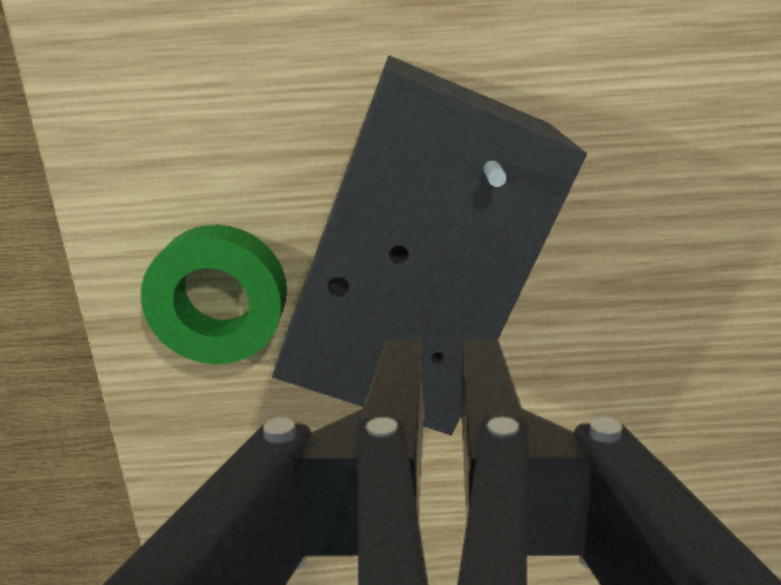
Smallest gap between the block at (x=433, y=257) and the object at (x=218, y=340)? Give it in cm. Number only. 0.5
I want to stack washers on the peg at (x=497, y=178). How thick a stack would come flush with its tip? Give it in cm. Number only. 1.4
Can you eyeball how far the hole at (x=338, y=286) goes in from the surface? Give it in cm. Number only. 0.5
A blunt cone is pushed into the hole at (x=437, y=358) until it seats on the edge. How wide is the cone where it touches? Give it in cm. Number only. 0.5
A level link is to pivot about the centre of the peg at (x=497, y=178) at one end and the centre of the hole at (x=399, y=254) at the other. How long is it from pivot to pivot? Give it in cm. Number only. 4.4
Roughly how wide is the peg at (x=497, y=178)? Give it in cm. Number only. 0.6
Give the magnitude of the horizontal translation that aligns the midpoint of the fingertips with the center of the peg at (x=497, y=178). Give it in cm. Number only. 2.9
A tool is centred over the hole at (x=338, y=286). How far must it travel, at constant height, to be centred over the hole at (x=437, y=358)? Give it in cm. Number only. 4.6
